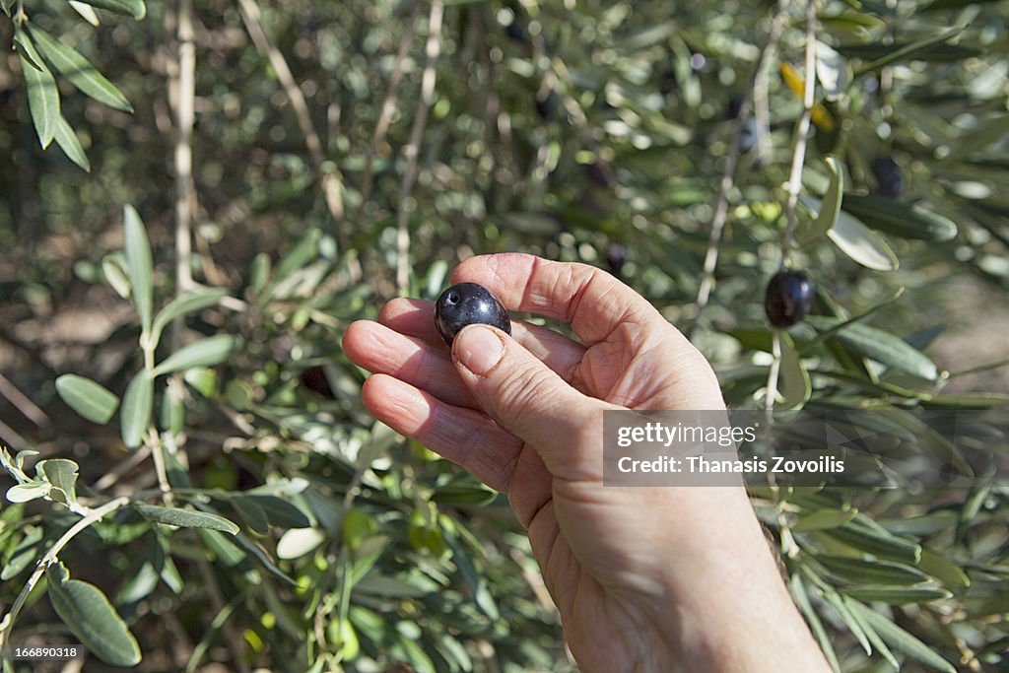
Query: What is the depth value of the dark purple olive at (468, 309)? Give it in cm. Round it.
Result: 43 centimetres
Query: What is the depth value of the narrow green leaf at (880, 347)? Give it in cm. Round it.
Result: 47 centimetres
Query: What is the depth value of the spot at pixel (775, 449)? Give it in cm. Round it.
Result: 48 centimetres
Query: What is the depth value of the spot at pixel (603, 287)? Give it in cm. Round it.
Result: 45 centimetres
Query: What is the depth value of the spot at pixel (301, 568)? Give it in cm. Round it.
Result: 47 centimetres
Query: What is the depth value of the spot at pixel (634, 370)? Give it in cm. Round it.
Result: 42 centimetres
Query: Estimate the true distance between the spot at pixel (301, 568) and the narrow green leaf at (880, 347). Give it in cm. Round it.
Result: 21 centimetres
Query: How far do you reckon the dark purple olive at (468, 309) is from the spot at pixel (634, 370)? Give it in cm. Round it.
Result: 6 centimetres
